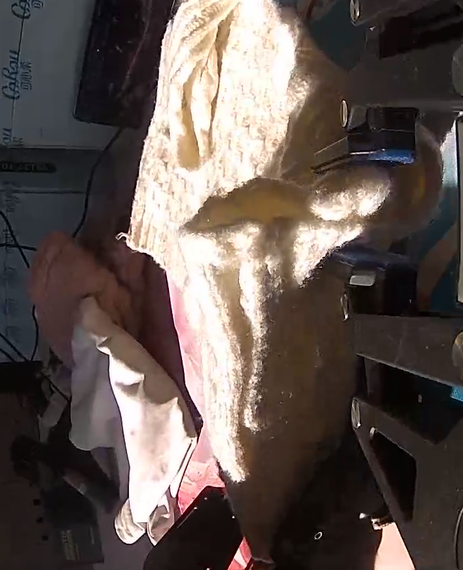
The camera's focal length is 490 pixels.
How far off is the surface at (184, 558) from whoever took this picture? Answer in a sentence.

In camera coordinates, the surface at (184, 558) has a depth of 24.7 cm.

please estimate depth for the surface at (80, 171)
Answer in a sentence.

The camera is separated from the surface at (80, 171) by 57.5 cm.

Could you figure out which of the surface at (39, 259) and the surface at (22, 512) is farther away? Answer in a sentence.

Out of the surface at (39, 259) and the surface at (22, 512), the one further from the camera is the surface at (22, 512).

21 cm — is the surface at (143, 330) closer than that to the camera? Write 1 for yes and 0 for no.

0

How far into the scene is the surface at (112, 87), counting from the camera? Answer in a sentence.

In camera coordinates, the surface at (112, 87) has a depth of 44.8 cm.

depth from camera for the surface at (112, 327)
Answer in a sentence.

The camera sees the surface at (112, 327) at a depth of 45.8 cm.

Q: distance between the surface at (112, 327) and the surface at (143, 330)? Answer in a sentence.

A string stretched from the surface at (112, 327) to the surface at (143, 330) would measure 3.9 cm.

